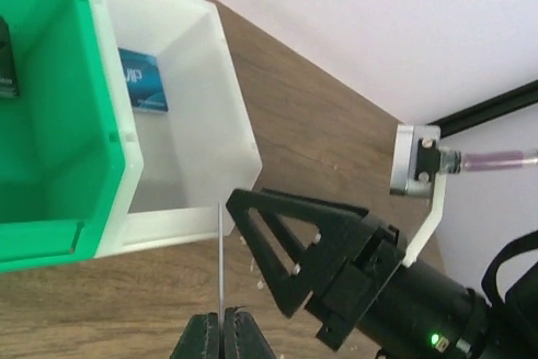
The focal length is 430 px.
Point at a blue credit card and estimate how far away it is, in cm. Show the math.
Location: (142, 78)
Edges: (136, 52), (150, 110)
Apparent size = sqrt((150 - 136)^2 + (110 - 52)^2) = 60 px
Actual size ≈ 5.3 cm
Depth = focal length * actual size / apparent size = 430 * 5.3 / 60 = 38.0 cm
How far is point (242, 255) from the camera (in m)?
0.391
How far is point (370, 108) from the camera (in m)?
0.738
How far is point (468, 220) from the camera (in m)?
0.768
